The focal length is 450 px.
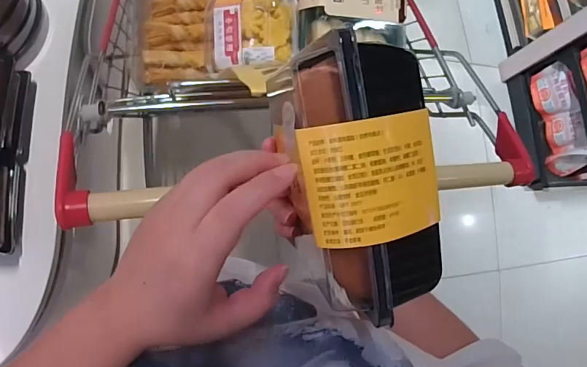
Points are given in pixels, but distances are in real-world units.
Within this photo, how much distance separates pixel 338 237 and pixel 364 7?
45.5cm

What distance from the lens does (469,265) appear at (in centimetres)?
153.1

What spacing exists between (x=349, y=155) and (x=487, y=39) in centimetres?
179.4

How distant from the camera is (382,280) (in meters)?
0.225

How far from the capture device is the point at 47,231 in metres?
0.609

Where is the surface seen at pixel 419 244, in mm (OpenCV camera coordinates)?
(67, 33, 232)

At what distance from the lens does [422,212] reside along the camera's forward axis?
22.8cm

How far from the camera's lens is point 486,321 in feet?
4.899

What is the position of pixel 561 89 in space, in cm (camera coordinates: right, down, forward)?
(99.5, -36.2, 143.3)

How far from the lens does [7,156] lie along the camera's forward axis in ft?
1.848

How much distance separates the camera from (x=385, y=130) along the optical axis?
214 mm

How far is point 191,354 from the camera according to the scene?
25.8cm

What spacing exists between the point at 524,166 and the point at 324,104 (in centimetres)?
35.6

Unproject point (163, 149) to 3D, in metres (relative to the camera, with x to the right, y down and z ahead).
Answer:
(-0.405, -0.108, 1.359)

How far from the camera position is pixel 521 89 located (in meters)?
1.568
